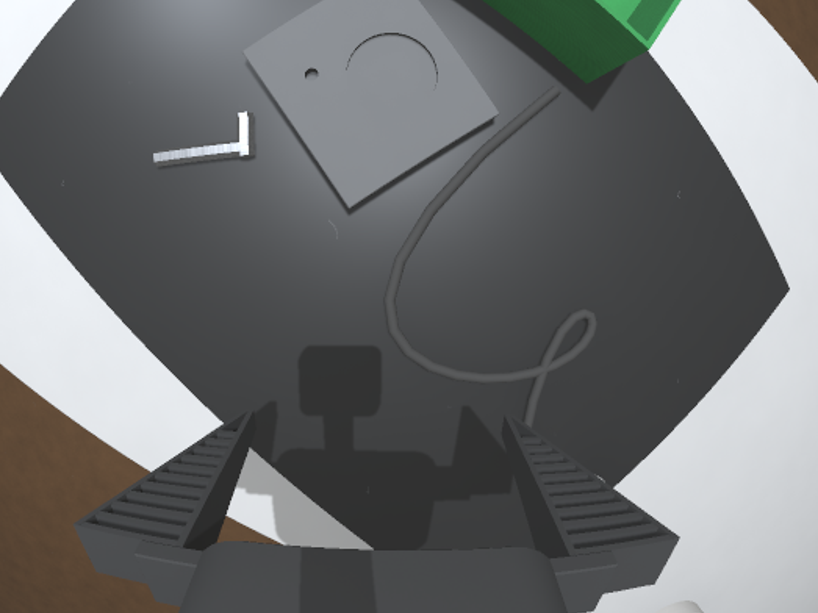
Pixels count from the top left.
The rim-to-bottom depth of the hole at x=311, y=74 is 7mm.
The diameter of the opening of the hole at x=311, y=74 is 7mm.
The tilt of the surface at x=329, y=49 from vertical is 90°.
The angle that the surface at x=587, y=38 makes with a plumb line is 0°.
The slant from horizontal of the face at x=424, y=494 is 0°.
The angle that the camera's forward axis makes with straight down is 12°.
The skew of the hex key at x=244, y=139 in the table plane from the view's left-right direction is 2°.
